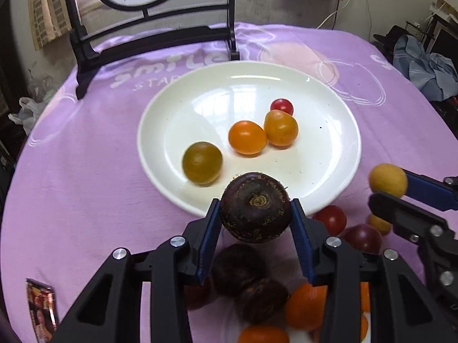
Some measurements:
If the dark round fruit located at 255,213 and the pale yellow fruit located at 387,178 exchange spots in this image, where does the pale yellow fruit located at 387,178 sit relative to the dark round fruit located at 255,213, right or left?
Left
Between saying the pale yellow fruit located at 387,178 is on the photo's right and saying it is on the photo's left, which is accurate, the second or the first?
The first
